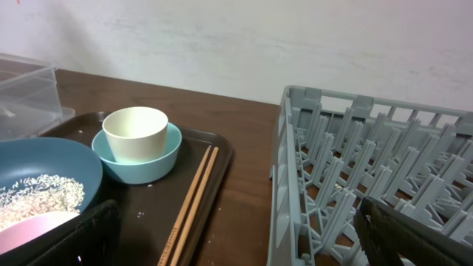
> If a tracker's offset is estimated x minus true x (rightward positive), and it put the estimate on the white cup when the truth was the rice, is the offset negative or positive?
Positive.
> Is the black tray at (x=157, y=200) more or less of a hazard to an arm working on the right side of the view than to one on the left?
Less.
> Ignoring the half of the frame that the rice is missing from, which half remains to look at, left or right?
Left.
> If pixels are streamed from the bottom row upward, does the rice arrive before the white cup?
Yes.
